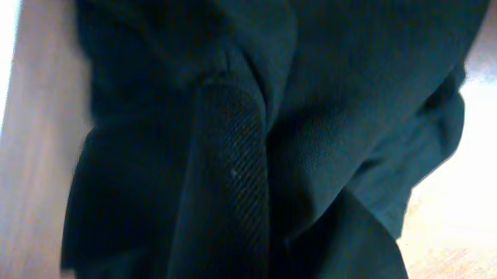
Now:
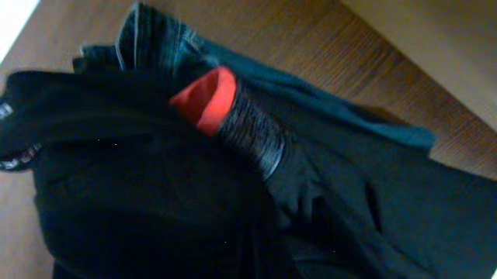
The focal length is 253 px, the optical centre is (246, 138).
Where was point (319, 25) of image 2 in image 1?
out of view
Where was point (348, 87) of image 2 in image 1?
out of view
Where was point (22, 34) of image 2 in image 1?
out of view
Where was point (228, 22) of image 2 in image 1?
out of view
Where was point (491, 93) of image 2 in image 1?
out of view
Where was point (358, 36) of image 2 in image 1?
out of view
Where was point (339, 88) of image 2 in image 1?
out of view
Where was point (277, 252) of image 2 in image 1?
on the gripper
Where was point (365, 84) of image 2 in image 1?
out of view
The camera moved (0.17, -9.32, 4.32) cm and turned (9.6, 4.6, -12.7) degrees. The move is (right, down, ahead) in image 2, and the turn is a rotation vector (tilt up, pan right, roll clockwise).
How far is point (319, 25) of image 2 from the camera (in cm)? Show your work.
Match in image 1: out of view, so can't triangulate
Estimated depth: about 26.0 cm
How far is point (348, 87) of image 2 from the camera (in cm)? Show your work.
Match in image 1: out of view, so can't triangulate
Estimated depth: about 25.2 cm
